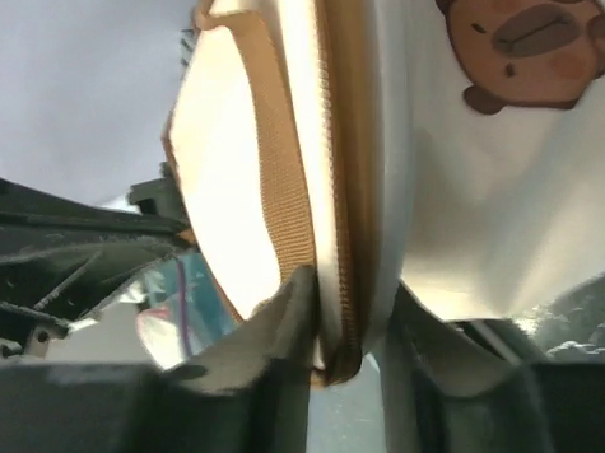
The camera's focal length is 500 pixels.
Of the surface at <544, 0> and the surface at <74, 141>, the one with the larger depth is the surface at <74, 141>.
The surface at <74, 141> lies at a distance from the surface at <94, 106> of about 6.2 cm.
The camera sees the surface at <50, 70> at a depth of 65.3 cm.
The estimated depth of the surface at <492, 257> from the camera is 14.3 cm.
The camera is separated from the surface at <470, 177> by 13.6 cm.
